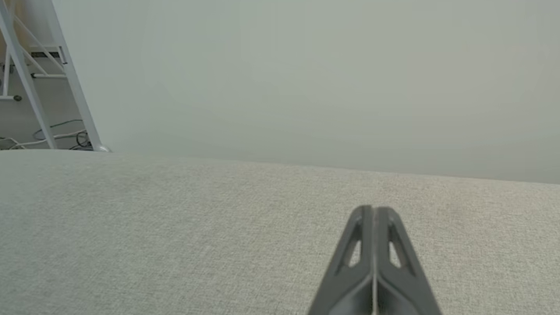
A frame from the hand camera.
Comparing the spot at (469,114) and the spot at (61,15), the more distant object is the spot at (61,15).
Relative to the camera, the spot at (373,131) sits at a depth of 69 cm.
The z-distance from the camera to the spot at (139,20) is 77 cm.
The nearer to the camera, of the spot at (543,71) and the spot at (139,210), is the spot at (139,210).
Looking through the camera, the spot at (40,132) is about 185 cm away.
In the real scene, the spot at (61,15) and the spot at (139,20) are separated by 17 cm, point to point.
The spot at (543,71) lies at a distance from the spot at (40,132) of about 193 cm.
